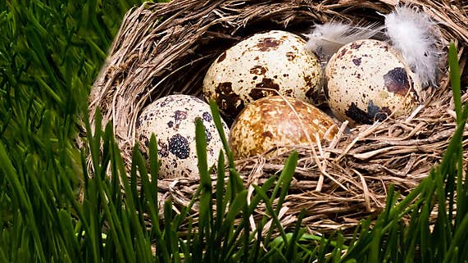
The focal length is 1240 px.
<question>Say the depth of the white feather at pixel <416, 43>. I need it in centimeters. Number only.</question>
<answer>33.0</answer>
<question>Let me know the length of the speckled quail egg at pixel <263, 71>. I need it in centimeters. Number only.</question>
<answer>3.2</answer>
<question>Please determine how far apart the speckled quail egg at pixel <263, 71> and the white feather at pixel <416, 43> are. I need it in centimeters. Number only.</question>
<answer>4.2</answer>
